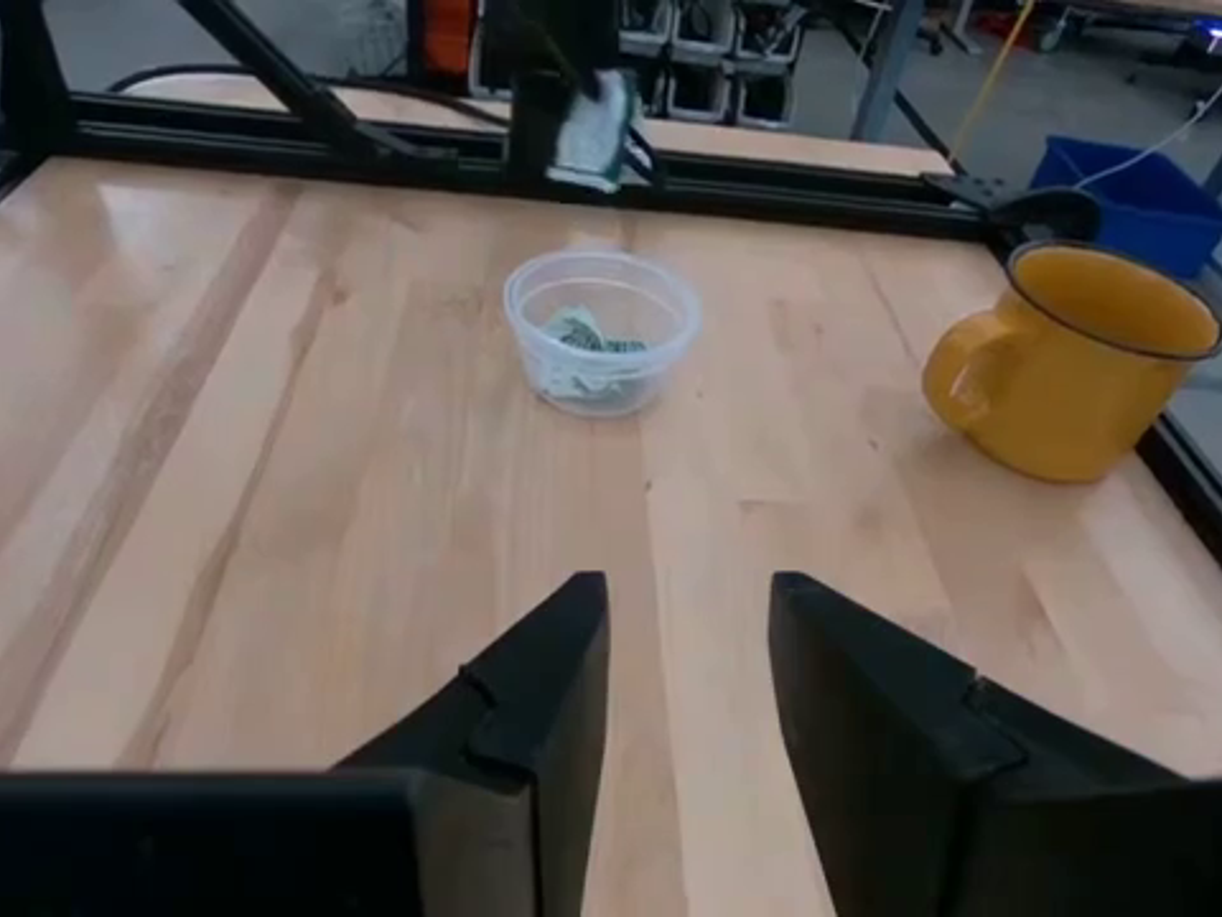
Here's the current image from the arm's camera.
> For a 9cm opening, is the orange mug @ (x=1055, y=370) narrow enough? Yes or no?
no
